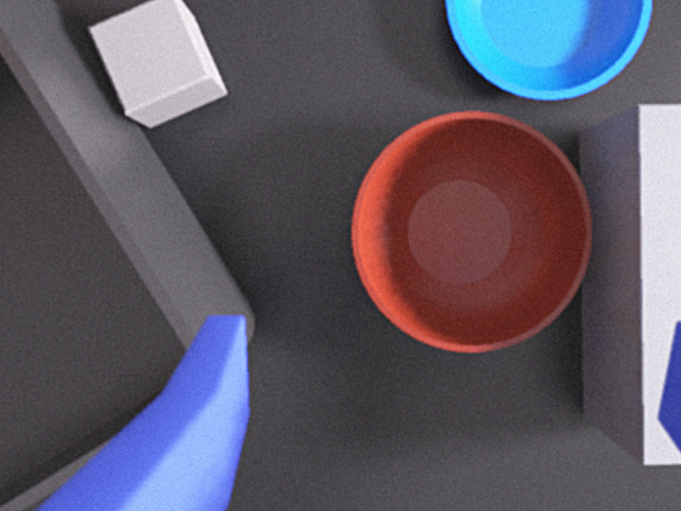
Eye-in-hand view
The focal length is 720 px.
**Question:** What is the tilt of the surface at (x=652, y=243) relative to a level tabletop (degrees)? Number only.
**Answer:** 0

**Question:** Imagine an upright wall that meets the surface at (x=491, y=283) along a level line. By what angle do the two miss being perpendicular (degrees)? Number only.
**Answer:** 31

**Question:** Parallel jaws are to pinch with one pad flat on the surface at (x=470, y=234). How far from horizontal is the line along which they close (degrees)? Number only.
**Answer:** 90

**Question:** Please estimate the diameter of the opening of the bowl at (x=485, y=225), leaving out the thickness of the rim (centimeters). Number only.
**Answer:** 8

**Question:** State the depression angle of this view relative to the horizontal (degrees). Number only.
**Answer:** 88

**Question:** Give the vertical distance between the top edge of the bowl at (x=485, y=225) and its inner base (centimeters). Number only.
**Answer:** 3

